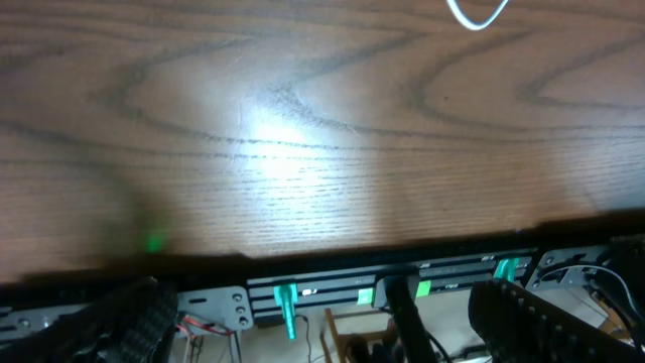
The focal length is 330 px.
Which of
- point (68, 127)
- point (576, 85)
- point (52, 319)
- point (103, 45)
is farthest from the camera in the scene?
point (52, 319)

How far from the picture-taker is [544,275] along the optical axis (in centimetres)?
35.0

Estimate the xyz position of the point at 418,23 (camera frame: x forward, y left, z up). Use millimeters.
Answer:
(214, -62, 104)

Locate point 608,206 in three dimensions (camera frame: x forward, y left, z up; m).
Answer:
(0.348, -0.305, -0.026)

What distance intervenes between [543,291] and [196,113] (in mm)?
427

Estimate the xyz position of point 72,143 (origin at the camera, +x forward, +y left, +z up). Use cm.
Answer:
(22.7, 17.7, 2.7)

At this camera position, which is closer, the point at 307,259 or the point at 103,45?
the point at 103,45

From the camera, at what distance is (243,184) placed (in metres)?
0.266

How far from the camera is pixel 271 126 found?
0.241 meters

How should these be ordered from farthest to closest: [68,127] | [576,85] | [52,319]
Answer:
[52,319], [576,85], [68,127]

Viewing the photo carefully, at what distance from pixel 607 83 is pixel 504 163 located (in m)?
0.096

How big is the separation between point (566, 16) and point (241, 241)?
30.8 cm

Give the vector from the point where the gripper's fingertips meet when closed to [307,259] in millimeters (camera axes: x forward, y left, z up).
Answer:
(232, 16, -44)

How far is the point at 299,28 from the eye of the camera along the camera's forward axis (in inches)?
8.10

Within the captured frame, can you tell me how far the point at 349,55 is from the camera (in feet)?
0.721

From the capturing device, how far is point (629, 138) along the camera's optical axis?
0.973ft

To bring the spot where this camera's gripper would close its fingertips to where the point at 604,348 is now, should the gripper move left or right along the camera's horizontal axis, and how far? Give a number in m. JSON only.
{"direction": "right", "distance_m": 0.051}

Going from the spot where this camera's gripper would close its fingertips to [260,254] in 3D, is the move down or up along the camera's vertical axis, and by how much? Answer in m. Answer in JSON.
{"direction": "down", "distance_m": 0.036}

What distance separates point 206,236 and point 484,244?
280mm

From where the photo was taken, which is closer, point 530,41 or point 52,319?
point 530,41

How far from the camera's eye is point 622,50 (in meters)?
0.245

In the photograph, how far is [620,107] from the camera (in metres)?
0.275

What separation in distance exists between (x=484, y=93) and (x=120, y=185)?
288 mm

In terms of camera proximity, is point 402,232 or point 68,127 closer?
point 68,127

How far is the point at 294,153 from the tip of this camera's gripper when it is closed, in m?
0.173

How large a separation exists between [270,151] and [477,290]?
190 millimetres

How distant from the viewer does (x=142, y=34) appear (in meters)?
0.195
